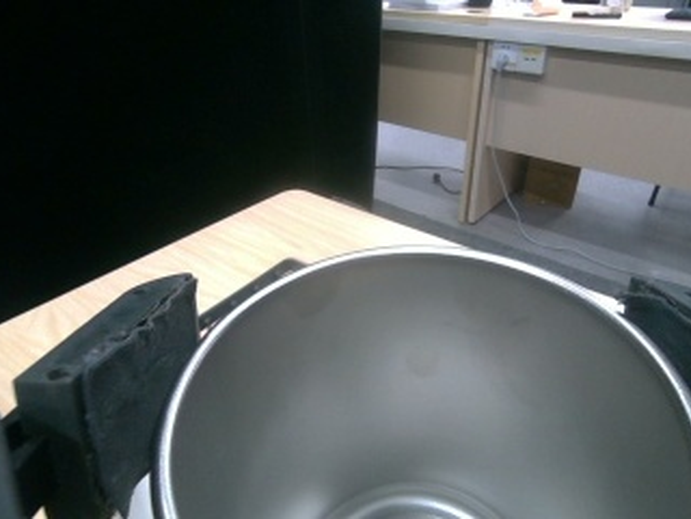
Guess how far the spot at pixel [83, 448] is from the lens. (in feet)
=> ~0.2 ft
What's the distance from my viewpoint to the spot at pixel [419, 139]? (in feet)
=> ~8.5 ft
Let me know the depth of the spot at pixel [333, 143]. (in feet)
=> ~5.4 ft
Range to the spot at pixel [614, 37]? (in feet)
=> ~4.2 ft
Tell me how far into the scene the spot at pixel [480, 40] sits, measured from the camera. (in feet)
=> ~5.0 ft
